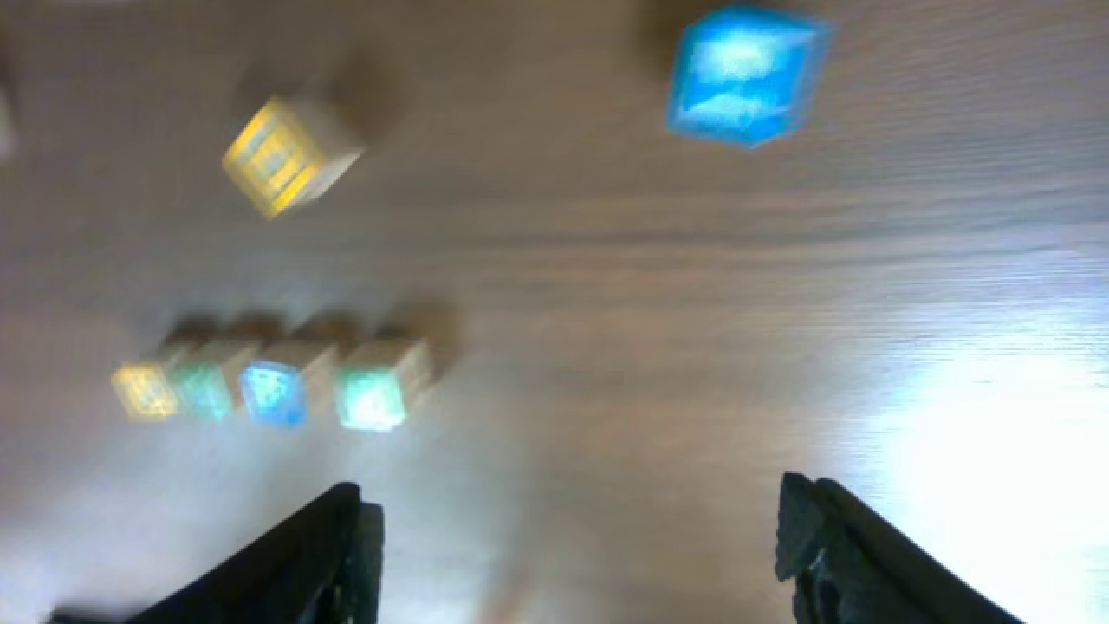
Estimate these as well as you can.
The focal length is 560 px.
the wooden block at (387,371) physical width (m) ... 0.045
the wooden block at (387,371) camera range (m) ... 0.261
